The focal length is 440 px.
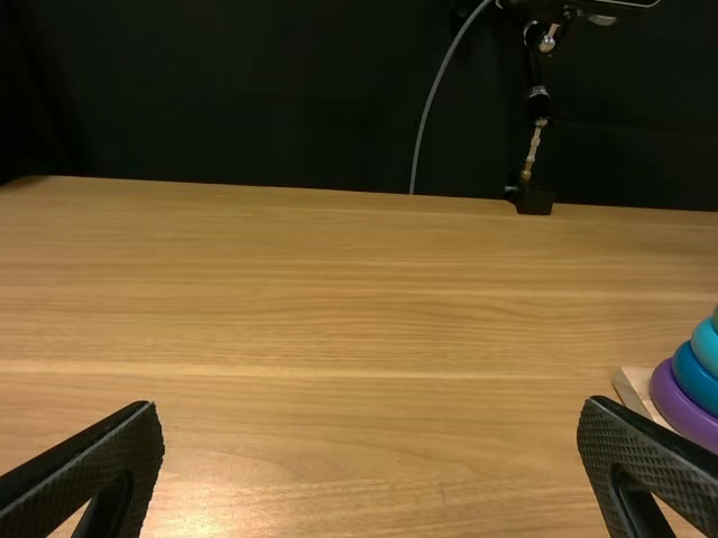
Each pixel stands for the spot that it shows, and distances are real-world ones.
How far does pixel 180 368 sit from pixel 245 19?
1.681 feet

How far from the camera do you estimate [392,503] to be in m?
0.228

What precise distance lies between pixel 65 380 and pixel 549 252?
465mm

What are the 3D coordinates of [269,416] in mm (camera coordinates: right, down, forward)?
(-58, 93, 272)

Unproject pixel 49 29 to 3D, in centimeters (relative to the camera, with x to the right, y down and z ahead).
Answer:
(-43.1, -32.7, 59.9)

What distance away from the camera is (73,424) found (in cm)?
25.5

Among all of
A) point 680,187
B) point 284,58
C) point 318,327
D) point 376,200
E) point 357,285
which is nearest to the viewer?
point 318,327

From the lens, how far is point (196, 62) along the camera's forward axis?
62.6 cm

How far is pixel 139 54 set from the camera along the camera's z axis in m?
0.617

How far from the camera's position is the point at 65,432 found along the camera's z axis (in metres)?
0.250

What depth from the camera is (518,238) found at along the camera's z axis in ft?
1.708

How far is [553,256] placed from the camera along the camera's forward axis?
49.0 centimetres

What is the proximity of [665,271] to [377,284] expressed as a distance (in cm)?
32.7

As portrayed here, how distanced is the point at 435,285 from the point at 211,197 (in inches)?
12.25

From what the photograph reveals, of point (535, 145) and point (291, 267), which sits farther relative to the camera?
point (535, 145)

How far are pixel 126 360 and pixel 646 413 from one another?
34.6 centimetres

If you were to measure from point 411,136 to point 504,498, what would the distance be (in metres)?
0.562

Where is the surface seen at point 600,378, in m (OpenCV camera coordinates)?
(0.176, 0.083, 0.323)

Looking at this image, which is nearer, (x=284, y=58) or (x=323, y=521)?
(x=323, y=521)

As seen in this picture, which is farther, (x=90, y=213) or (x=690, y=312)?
(x=90, y=213)

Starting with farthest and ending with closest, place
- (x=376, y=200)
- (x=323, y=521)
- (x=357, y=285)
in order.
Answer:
(x=376, y=200), (x=357, y=285), (x=323, y=521)

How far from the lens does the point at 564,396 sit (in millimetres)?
305

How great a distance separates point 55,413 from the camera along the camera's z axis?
0.261 meters
